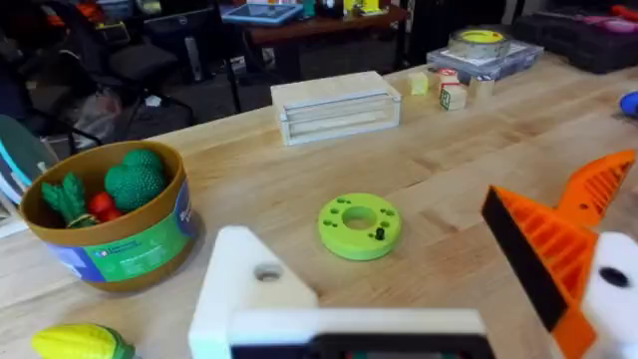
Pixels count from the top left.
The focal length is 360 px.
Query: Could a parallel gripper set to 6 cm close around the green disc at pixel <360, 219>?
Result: no
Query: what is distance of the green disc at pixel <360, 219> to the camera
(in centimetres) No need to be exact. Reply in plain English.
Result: The green disc at pixel <360, 219> has a depth from the camera of 41 cm.
